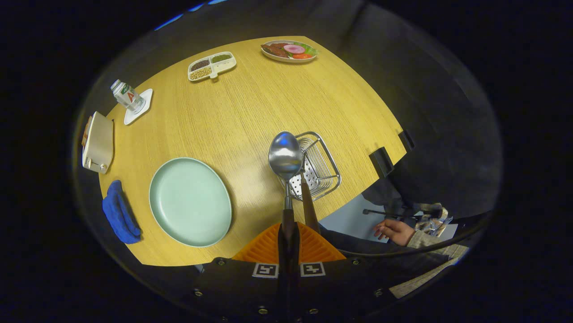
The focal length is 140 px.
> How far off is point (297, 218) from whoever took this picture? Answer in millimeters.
about 283 millimeters
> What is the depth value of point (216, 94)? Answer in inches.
about 11.9 inches
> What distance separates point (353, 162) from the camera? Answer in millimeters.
about 334 millimeters
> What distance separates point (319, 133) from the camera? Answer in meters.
about 0.332 meters
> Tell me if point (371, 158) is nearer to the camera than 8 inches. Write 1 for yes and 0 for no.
0
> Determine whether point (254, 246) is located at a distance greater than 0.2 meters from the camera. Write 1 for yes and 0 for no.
0
